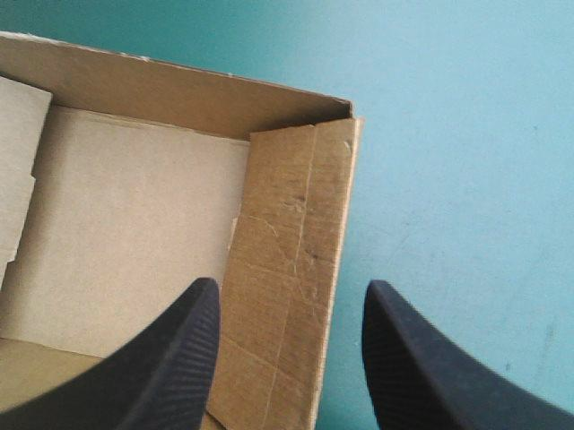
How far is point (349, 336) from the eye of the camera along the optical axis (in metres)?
0.31

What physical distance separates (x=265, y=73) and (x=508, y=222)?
20.9cm

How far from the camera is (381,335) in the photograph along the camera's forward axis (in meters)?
0.10

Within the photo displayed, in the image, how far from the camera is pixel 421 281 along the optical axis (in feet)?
1.04

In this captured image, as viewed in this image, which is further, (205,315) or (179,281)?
(179,281)

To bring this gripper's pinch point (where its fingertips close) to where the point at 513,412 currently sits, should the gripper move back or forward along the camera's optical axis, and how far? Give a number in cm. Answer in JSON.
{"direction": "back", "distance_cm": 5.8}

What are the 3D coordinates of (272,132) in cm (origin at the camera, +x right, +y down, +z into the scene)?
(-0.9, -3.9, 27.4)

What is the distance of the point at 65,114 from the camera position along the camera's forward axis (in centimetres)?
31.8

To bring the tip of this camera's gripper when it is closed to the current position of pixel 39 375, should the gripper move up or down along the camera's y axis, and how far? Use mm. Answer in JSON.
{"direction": "down", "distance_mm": 73}

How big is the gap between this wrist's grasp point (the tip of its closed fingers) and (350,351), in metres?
0.21

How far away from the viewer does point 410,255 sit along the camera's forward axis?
319 mm

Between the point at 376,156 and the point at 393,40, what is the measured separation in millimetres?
91

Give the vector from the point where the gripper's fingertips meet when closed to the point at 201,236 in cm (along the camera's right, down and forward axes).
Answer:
(-6.2, -0.2, 19.5)

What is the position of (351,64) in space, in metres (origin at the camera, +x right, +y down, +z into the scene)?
(0.050, -0.100, 0.340)

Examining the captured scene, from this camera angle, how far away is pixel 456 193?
12.72 inches

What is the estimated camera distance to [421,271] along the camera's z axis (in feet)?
1.04

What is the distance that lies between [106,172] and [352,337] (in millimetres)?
209

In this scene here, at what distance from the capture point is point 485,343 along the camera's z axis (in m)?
0.31

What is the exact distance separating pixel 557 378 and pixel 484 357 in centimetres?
4.9

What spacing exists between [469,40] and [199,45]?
0.21 m

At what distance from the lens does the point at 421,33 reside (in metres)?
0.34

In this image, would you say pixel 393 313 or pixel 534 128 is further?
pixel 534 128

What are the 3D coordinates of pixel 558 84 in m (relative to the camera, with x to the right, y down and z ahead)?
(0.201, -0.081, 0.330)

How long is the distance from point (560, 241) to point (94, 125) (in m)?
0.34

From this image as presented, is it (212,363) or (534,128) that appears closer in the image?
(212,363)
